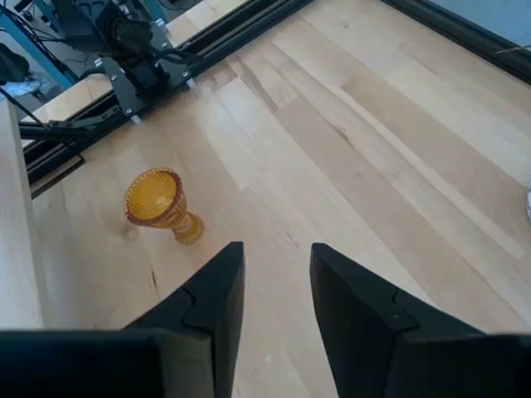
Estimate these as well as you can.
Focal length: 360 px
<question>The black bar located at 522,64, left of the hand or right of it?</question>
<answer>right</answer>
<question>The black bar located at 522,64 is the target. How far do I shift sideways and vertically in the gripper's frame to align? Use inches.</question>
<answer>11.7 right / 2.2 up</answer>
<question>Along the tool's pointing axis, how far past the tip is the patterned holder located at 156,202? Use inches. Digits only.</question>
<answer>10.1</answer>
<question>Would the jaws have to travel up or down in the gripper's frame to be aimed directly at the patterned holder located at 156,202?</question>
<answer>down</answer>
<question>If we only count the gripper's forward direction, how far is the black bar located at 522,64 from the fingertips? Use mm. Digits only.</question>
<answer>329</answer>
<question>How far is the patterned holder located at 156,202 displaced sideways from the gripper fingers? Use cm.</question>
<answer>10.6 left</answer>
